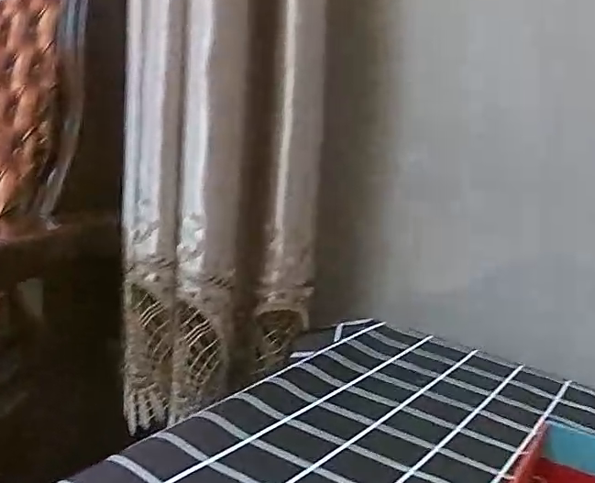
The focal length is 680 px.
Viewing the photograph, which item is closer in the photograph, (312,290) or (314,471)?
(314,471)

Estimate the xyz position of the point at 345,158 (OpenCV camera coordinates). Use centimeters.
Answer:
(4.9, -8.3, 67.7)

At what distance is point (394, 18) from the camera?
2.076ft

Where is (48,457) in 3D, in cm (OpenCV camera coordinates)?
(-26.3, 22.8, 66.5)

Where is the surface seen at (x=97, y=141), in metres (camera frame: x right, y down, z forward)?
(-0.205, -0.109, 0.695)

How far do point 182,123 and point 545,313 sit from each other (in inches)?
14.16

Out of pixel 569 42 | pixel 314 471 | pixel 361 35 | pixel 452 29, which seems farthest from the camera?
pixel 361 35

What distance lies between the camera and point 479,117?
0.600 meters

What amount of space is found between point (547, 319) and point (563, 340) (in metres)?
0.023

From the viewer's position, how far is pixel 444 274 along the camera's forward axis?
2.077 feet

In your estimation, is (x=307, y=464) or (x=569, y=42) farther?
(x=569, y=42)

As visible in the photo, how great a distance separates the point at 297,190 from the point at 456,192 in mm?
146

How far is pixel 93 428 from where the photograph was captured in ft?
2.314

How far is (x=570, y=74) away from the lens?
551 millimetres

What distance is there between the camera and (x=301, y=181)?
0.624m

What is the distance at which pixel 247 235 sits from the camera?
0.622m

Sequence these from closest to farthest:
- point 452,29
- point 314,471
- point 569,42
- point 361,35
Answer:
point 314,471
point 569,42
point 452,29
point 361,35

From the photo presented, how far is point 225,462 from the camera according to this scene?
362mm

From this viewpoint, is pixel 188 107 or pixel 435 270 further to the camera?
pixel 435 270

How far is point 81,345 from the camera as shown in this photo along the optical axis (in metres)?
0.685

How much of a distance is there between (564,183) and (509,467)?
0.901 feet

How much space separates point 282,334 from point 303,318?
0.093 ft

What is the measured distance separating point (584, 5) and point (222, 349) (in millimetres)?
451
